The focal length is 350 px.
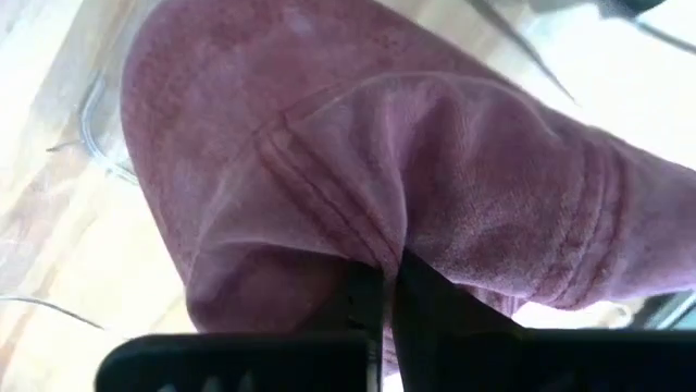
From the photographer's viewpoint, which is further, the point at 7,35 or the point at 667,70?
the point at 667,70

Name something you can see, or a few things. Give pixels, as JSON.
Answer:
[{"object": "maroon hat", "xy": [359, 154]}]

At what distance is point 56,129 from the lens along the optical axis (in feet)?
0.597

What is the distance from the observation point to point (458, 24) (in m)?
0.192

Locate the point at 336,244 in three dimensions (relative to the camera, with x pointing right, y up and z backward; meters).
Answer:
(-0.005, -0.012, -0.092)

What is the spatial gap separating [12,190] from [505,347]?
10.13 inches

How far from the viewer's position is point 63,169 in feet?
0.627

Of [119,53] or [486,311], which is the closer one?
[486,311]

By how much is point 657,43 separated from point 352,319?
0.267 m

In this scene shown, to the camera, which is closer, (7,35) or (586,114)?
(7,35)

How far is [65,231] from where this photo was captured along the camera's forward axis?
20.6cm

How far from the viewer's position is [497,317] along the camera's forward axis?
0.061m

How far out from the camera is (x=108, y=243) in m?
0.213

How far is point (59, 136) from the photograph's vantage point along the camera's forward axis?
0.184 metres

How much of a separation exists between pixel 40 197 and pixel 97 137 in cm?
5.1

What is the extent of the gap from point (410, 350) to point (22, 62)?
0.729 ft

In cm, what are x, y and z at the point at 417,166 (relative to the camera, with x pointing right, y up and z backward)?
(1.9, 0.9, -10.4)

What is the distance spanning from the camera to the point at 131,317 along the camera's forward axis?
23.3 cm
